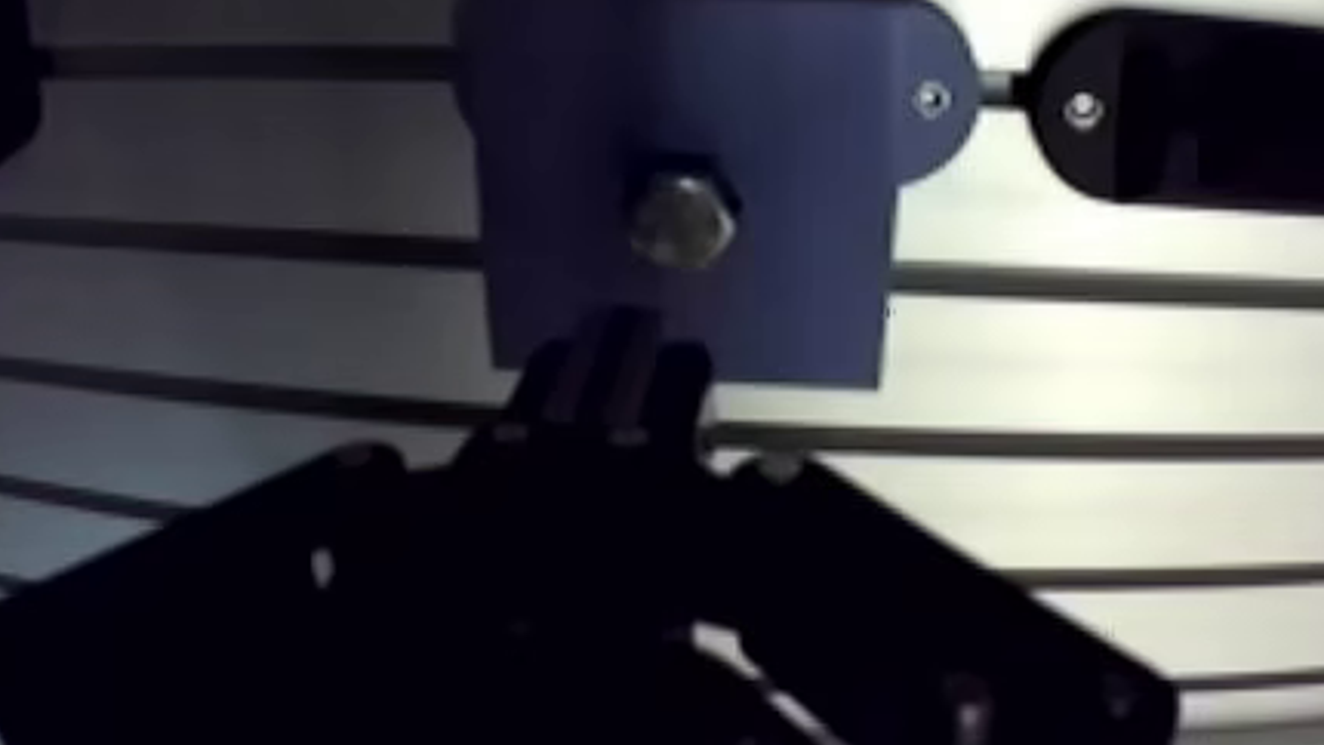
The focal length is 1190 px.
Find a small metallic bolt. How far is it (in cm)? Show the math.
Pixel: (685, 223)
Opposite edges: (632, 221), (734, 221)
Size in the image = 734 - 632 = 102 px
Physical size: about 1.7 cm
Depth = focal length * physical size / size in the image = 1190 * 1.7 / 102 = 19.8 cm
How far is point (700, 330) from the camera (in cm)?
21.4
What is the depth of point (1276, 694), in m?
0.368
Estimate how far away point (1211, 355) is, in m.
0.303
